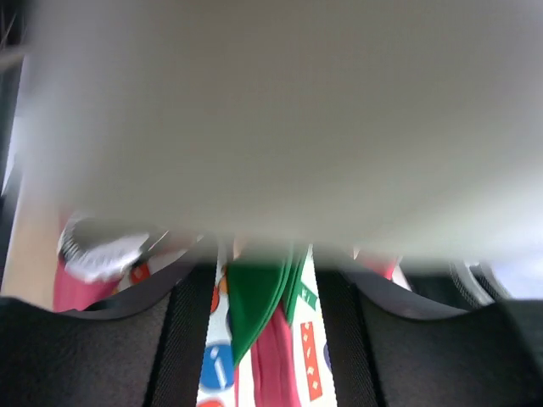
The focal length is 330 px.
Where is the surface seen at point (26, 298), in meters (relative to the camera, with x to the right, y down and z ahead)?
(-0.119, 0.045, 0.159)

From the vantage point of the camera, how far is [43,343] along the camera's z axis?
0.041 metres

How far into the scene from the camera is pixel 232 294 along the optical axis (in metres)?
0.184

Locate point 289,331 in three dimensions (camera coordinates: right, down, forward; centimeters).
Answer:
(1.0, 7.6, 19.9)

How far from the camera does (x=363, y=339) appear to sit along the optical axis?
78 mm

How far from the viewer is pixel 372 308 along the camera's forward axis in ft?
0.243

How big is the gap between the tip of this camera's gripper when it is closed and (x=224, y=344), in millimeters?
60

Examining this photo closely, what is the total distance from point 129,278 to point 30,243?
6.1 centimetres

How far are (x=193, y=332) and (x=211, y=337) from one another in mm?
70

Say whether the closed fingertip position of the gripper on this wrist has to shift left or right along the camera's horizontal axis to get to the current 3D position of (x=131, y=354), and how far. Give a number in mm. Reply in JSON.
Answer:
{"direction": "left", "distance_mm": 22}

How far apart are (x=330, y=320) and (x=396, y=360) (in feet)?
0.197

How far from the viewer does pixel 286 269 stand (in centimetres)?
18.8

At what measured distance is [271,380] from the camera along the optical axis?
190mm

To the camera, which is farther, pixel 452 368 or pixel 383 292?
pixel 383 292

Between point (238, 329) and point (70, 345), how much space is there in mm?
137

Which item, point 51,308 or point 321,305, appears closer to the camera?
point 321,305

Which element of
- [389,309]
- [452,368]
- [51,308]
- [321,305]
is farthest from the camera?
[51,308]

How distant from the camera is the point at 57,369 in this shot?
0.044 metres

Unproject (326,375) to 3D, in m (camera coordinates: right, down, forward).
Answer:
(0.032, 0.102, 0.199)

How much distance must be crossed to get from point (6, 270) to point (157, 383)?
5.38 inches

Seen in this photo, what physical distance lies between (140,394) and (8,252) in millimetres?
142

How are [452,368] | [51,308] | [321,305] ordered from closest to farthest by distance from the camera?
[452,368], [321,305], [51,308]

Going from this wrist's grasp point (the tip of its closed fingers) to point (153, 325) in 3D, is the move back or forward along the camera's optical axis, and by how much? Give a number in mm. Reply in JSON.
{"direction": "back", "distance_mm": 80}

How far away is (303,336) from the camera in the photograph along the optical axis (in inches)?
7.93

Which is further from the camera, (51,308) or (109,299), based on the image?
(51,308)

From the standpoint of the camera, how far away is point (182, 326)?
9.2 cm

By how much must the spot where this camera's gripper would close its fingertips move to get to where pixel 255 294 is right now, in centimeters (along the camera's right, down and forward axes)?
(-0.6, 3.0, 3.1)
